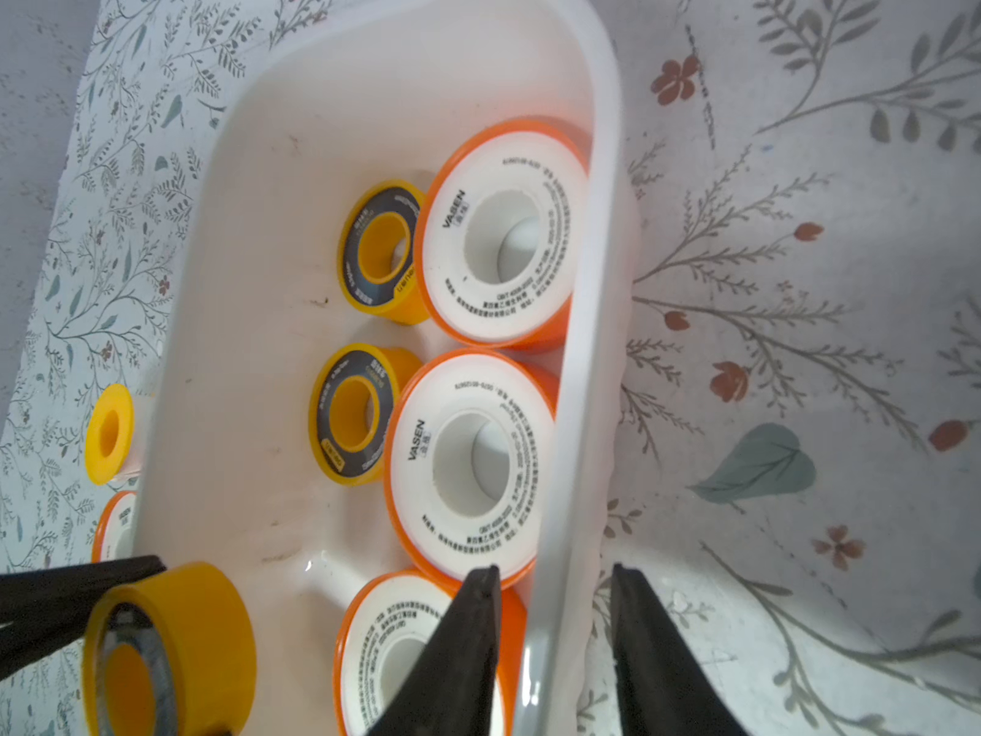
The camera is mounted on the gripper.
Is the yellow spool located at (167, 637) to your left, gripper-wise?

yep

